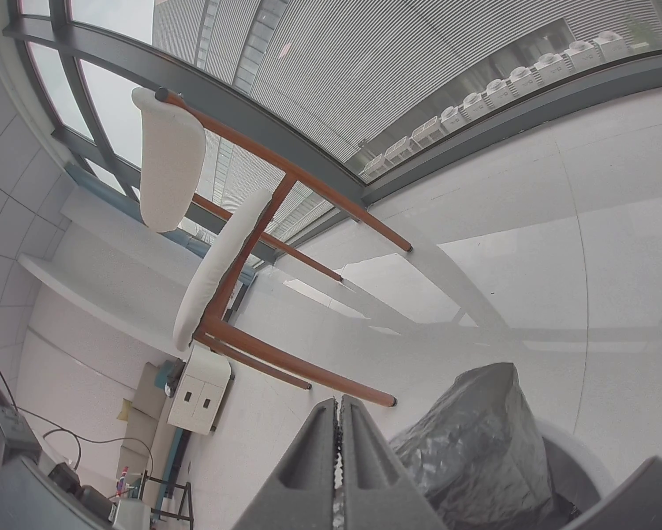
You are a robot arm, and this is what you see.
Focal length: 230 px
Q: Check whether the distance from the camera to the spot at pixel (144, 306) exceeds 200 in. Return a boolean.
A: false
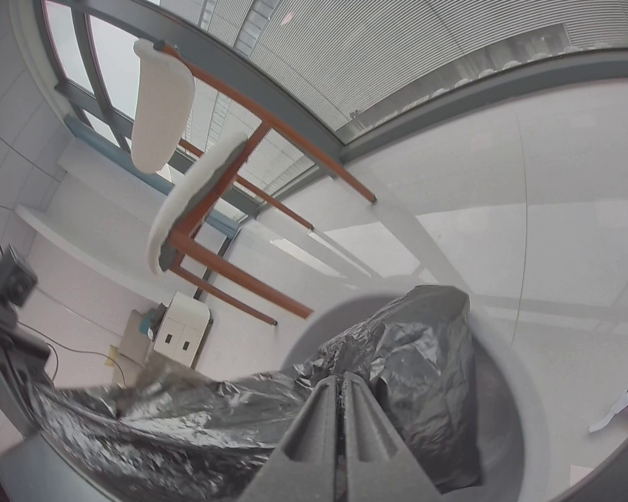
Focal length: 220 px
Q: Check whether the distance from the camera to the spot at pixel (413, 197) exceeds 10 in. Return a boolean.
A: true
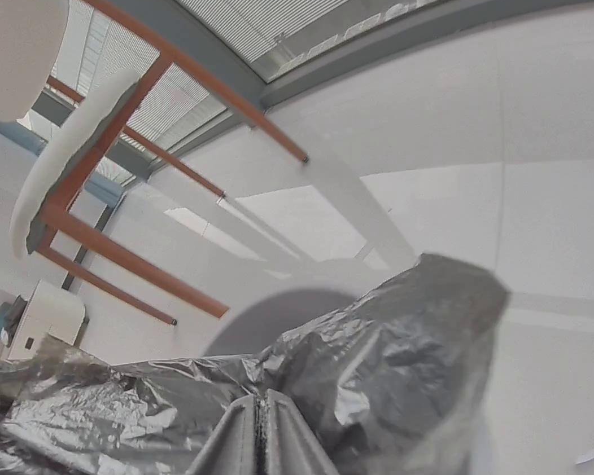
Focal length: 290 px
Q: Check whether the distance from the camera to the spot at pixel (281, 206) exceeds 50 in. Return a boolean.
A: false
